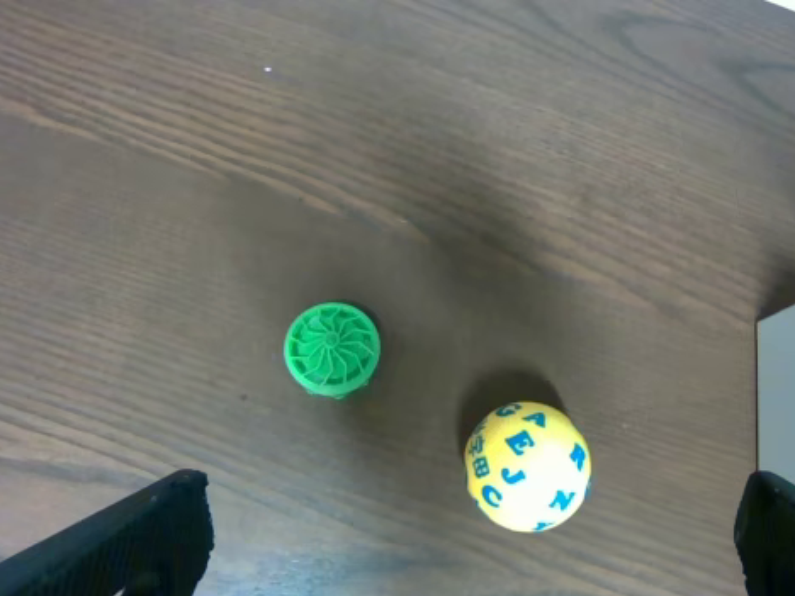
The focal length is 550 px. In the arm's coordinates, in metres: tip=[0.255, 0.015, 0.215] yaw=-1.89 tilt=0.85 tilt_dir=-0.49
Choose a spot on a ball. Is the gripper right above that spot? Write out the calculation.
Ball: at (527, 452)
Where the gripper would land: (382, 517)
Error right in the picture ≈ 0.063 m
Error up in the picture ≈ 0.030 m
Picture right, in the arm's axes = (cos(yaw), sin(yaw)) = (cos(-1.89), sin(-1.89)) = (-0.314, -0.949)
Picture up, in the arm's axes = (-sin(yaw), cos(yaw)) = (0.949, -0.314)
Move = error right × picture right + error up × picture up = 0.063 × (-0.314, -0.949) + 0.030 × (0.949, -0.314) = (0.009, -0.069) m
Goal = tip + move = (0.255, 0.015) + (0.009, -0.069) = (0.264, -0.054) m
Distance to move = √(0.009² + (-0.069)²) = 0.070 m
Lined up (within 0.02 m)? 0.070 ≥ 0.02, so no
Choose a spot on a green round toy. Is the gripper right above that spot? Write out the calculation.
Green round toy: at (332, 340)
Where the gripper would land: (382, 517)
Error right in the picture ≈ -0.035 m
Error up in the picture ≈ 0.091 m
Picture right, in the arm's axes = (cos(yaw), sin(yaw)) = (cos(-1.89), sin(-1.89)) = (-0.314, -0.949)
Picture up, in the arm's axes = (-sin(yaw), cos(yaw)) = (0.949, -0.314)
Move = error right × picture right + error up × picture up = -0.035 × (-0.314, -0.949) + 0.091 × (0.949, -0.314) = (0.097, 0.005) m
Goal = tip + move = (0.255, 0.015) + (0.097, 0.005) = (0.352, 0.020) m
Distance to move = √(0.097² + 0.005²) = 0.097 m
Lined up (within 0.02 m)? 0.097 ≥ 0.02, so no
